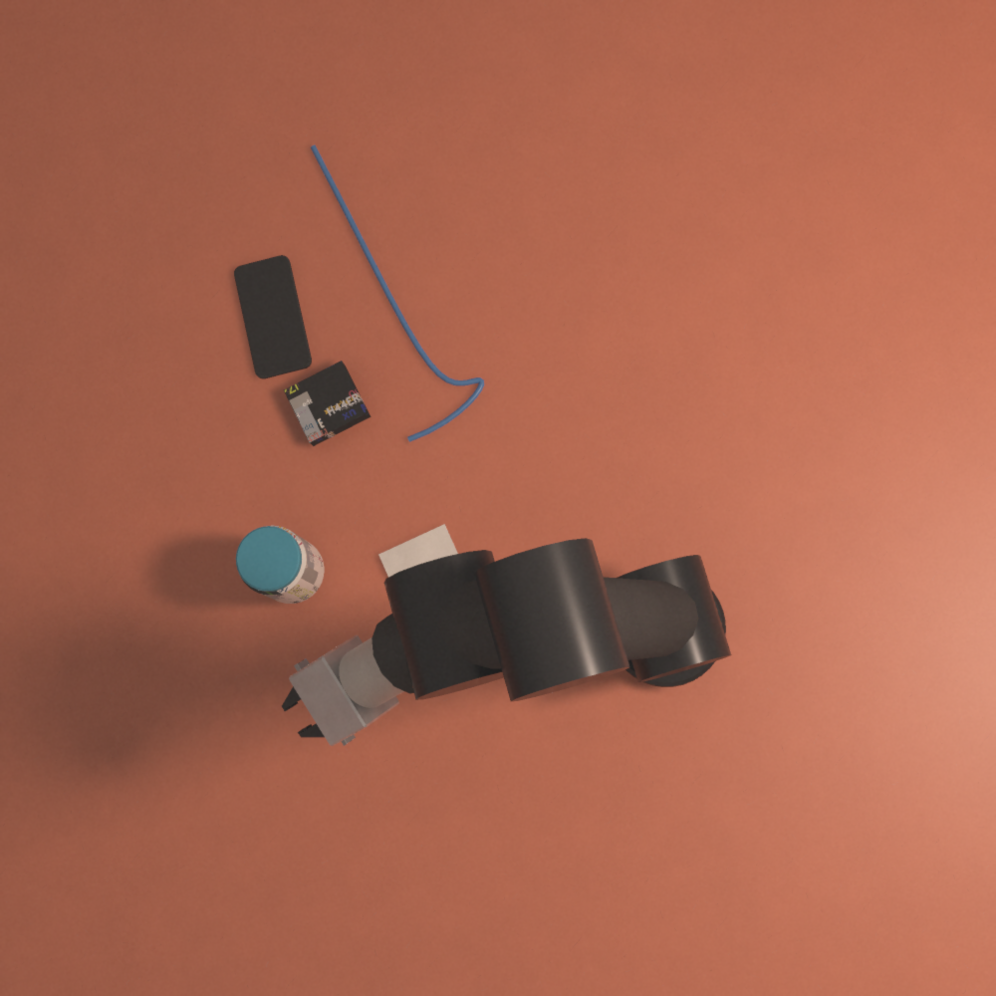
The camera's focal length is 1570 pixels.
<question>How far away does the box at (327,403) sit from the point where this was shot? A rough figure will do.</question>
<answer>Somewhere near 1.8 meters.</answer>
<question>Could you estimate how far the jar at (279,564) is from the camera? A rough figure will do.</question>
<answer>It's about 1.7 meters away.</answer>
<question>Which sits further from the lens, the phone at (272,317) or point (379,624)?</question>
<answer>the phone at (272,317)</answer>
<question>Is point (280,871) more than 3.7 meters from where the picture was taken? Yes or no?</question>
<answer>No</answer>
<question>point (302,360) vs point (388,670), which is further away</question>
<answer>Point (302,360) is further.</answer>
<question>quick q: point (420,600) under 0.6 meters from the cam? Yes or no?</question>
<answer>No</answer>
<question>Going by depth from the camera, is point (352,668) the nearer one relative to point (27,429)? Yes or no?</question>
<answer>Yes</answer>
